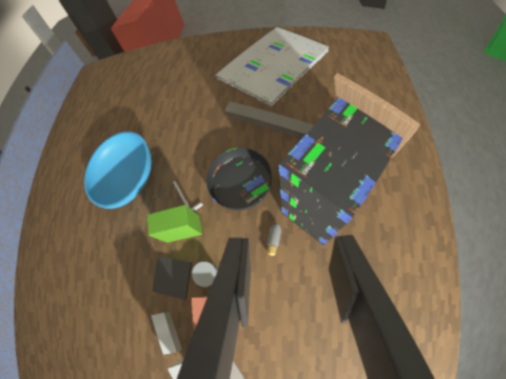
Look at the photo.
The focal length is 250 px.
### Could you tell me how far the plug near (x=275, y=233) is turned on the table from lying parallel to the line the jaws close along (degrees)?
79 deg

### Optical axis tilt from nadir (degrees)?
22 deg

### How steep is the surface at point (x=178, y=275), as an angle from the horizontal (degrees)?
0 deg

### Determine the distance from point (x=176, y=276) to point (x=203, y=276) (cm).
5cm

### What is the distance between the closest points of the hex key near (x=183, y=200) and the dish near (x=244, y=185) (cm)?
2cm

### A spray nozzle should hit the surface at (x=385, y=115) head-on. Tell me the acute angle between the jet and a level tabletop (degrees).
19 deg

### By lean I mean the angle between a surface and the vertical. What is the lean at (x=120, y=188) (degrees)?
88 deg

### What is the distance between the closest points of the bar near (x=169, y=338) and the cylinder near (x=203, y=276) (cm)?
7cm

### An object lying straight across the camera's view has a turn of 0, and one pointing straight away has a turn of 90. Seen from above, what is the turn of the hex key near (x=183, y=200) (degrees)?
56 deg

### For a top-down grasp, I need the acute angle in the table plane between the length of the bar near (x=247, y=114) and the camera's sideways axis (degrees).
24 deg

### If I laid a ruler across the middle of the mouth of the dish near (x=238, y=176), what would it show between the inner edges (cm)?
10cm

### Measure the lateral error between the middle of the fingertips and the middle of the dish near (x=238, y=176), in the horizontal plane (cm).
16cm

